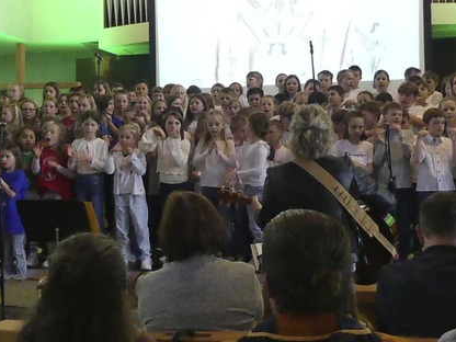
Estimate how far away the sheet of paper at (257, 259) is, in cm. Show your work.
Edge pixels: (257, 242), (257, 271)
True size ≈ 15.0 cm
Size in pixels = 271 - 242 = 29 px
Focal length ≈ 810 px
Distance = focal length * true size / size in pixels = 810 * 15.0 / 29 = 419.0 cm
